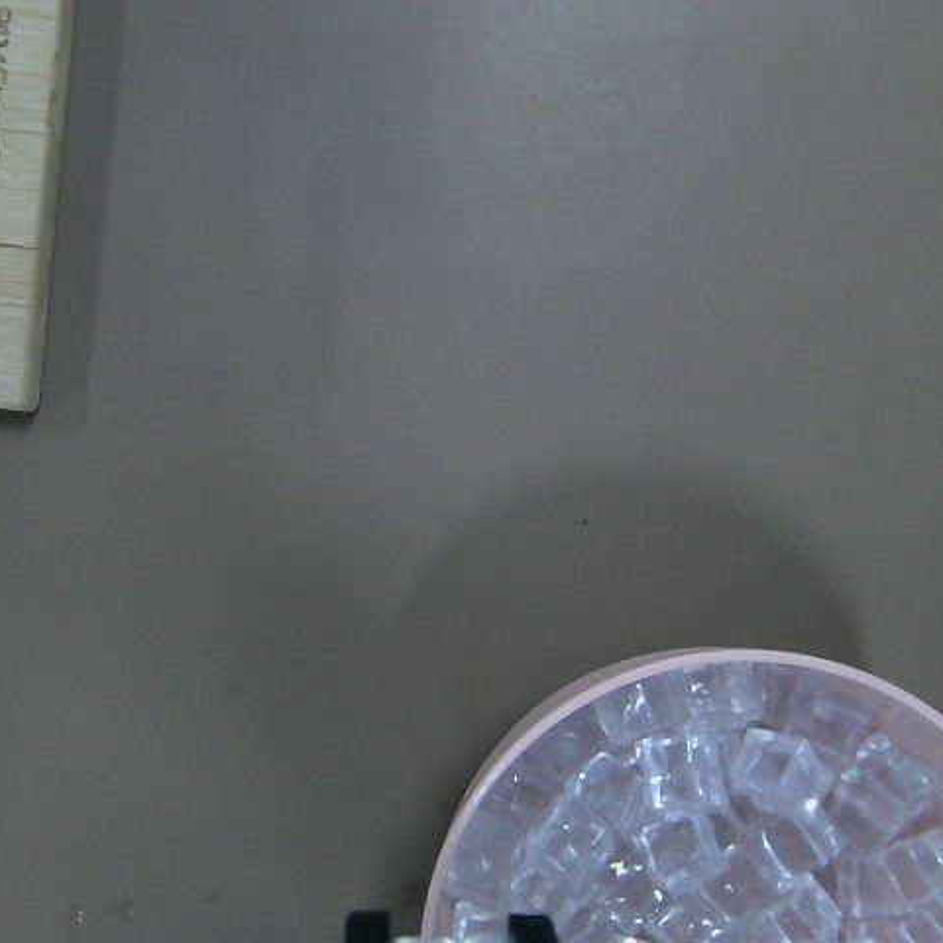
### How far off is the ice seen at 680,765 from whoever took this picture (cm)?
30.8 cm

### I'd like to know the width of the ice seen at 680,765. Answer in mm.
25 mm

